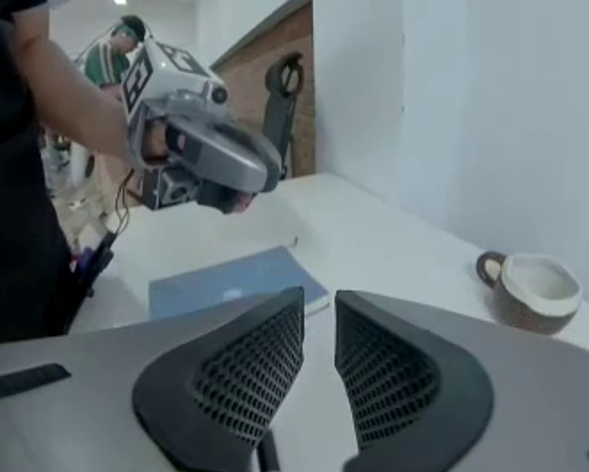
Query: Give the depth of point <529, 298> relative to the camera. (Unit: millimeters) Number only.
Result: 232
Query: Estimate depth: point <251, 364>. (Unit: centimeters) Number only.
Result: 9.0
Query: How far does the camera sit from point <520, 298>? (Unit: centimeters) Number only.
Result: 23.7
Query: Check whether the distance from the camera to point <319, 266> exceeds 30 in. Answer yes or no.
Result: No
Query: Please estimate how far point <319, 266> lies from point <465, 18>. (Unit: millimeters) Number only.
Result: 598
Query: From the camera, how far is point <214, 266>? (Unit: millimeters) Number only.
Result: 428
